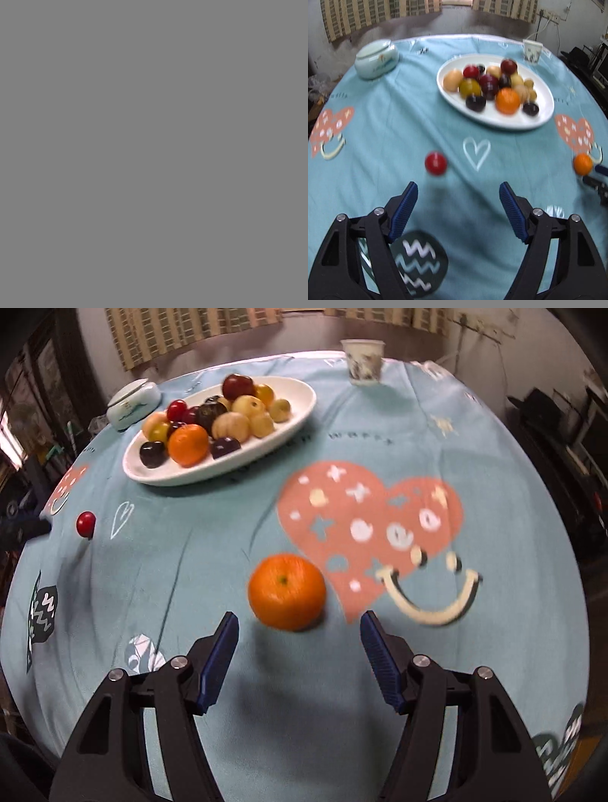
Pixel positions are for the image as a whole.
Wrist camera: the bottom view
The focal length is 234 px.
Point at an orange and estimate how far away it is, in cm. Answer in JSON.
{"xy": [287, 591], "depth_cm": 11.7}
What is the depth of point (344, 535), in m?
0.164
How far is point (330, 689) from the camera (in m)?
0.118
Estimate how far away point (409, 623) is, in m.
0.131
